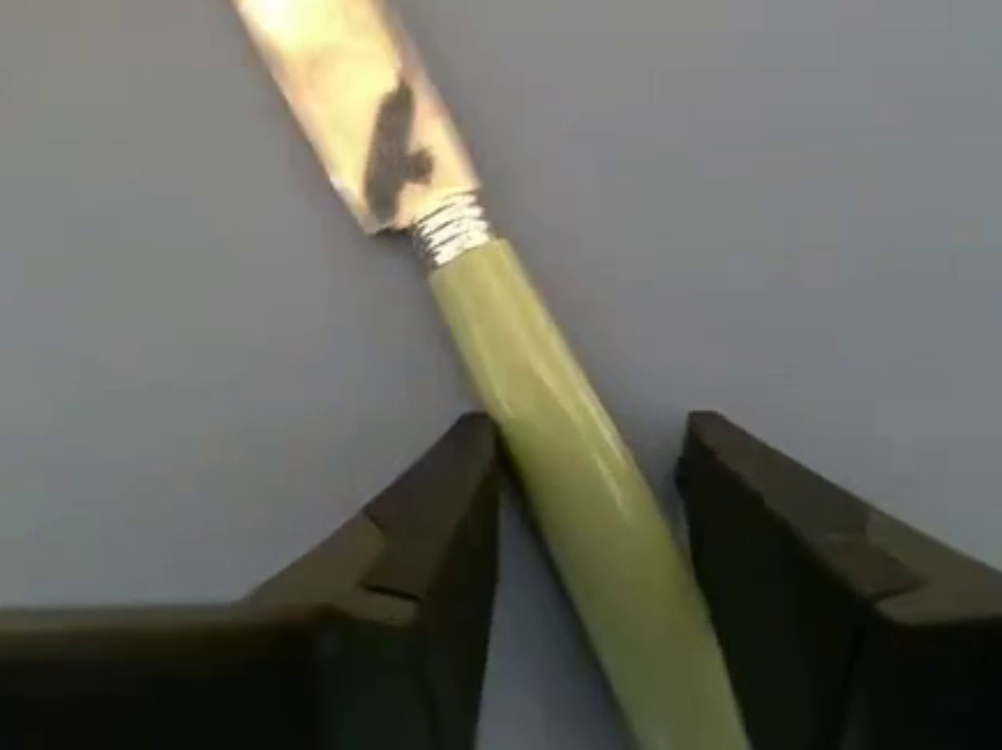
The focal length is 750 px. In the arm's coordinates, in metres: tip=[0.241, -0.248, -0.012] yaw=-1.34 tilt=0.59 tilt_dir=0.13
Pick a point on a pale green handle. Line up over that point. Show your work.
Pale green handle: pixel (615, 552)
Spot straight below the gripper: (573, 457)
Offset right in the picture ≈ 0.003 m
Offset up in the picture ≈ -0.013 m
Picture right, in the arm's axes = (cos(yaw), sin(yaw)) = (cos(-1.34), sin(-1.34)) = (0.229, -0.973)
Picture up, in the arm's axes = (-sin(yaw), cos(yaw)) = (0.973, 0.229)
Move = offset right · picture right + offset up · picture up = 0.003 · (0.229, -0.973) + (-0.013) · (0.973, 0.229) = (-0.012, -0.006) m
New position = tip + move = (0.241, -0.248) + (-0.012, -0.006) = (0.229, -0.254) m
Length of the move = √((-0.012)² + (-0.006)²) = 0.013 m
Lined up before the move (within 0.02 m)? 0.013 < 0.02, so yes
